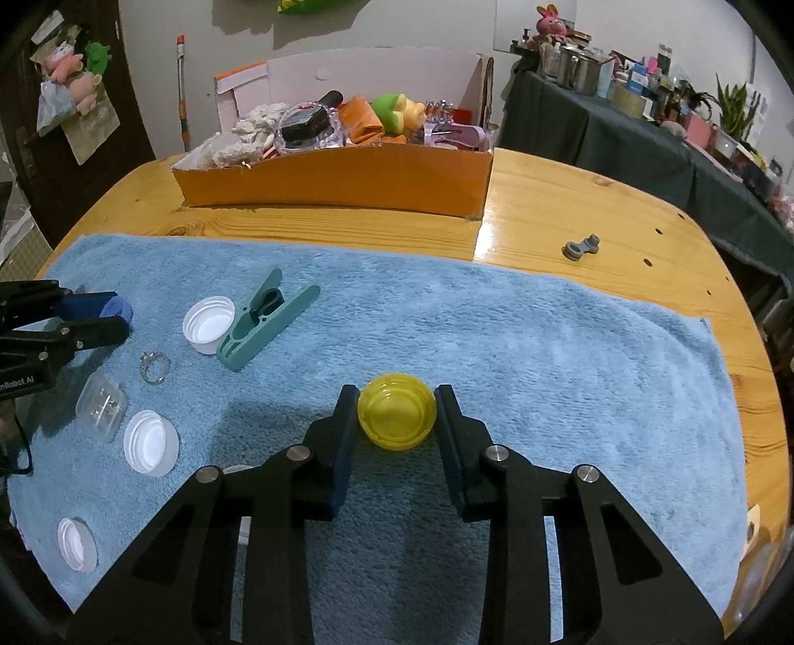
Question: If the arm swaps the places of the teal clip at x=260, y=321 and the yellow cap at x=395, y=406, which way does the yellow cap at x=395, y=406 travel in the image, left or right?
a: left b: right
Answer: a: left

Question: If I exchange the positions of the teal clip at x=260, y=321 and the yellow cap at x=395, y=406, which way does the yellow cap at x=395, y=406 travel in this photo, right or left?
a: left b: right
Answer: a: left

